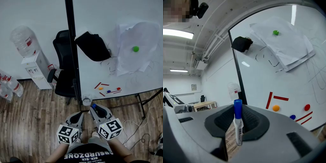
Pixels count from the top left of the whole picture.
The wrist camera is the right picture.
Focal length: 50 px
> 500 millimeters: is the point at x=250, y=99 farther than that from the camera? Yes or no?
No
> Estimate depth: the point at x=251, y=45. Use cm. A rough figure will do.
23 centimeters
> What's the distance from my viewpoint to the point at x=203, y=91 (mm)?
3235 millimeters
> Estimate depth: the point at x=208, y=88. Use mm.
2572 millimeters
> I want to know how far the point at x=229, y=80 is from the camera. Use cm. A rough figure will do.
157 centimeters
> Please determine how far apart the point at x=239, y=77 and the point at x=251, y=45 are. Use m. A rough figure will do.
0.19 meters
